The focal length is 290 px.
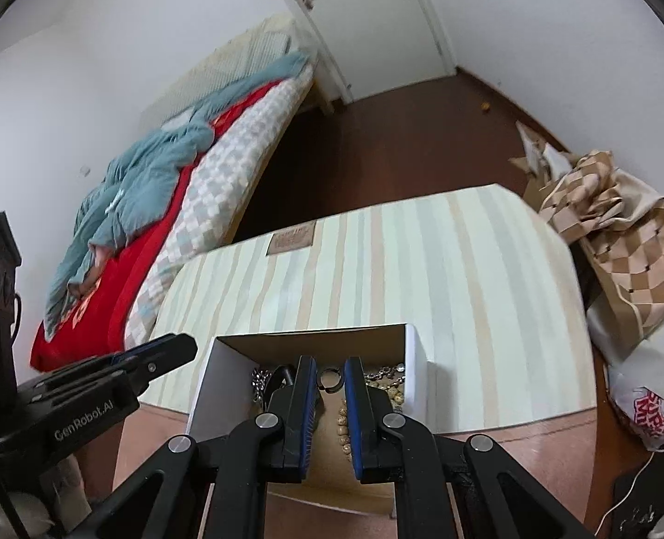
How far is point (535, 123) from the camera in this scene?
0.93 metres

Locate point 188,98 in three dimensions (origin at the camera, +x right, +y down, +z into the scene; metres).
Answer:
(-1.156, -1.430, 1.827)

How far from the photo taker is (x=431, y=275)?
0.27m

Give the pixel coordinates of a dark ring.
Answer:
(330, 377)

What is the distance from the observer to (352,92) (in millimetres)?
1951

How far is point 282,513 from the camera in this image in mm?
180

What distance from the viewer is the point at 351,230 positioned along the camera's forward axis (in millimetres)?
360

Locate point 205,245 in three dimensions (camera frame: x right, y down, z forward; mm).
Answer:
(-274, -56, 576)

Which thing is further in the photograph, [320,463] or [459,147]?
[459,147]

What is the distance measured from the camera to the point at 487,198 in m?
0.29

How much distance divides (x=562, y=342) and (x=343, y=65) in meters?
2.26

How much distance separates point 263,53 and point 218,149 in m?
1.39

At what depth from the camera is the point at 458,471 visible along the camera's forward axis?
57 millimetres

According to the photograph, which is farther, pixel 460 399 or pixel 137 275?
pixel 137 275

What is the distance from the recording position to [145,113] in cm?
189.1

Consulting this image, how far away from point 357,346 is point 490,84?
1.83 m

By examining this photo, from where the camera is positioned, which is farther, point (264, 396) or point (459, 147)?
point (459, 147)

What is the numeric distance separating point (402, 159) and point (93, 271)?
1.31m
